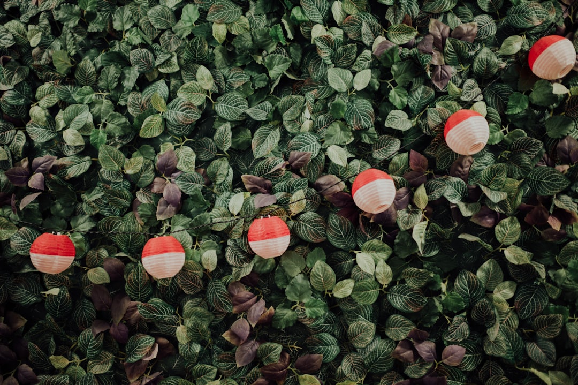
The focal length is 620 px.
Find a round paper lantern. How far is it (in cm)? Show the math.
Pixel: (466, 131)
Endpoints: (445, 127), (489, 137)
Span in pixels = sqrt((489 - 445)^2 + (137 - 127)^2) = 45 px
Physical span: about 7.6 cm
Distance from the camera = focal length * physical span / span in pixels = 620 * 7.6 / 45 = 104.7 cm
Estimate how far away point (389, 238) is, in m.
1.156
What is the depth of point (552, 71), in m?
1.075
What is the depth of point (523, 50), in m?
1.138
